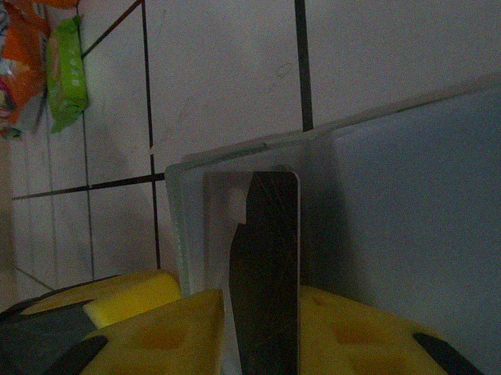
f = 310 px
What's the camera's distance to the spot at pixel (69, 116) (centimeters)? 23.6 centimeters from the camera.
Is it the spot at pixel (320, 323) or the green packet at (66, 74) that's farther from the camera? It's the green packet at (66, 74).
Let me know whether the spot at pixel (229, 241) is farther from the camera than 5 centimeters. yes
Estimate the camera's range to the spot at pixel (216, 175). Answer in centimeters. It's about 12.5 centimeters away.
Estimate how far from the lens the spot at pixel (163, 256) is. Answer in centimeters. 16.4 centimeters or so.
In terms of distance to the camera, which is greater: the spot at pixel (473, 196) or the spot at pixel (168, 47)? the spot at pixel (168, 47)
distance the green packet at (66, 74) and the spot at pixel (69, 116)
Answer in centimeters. Straight line: 3.1 centimeters.
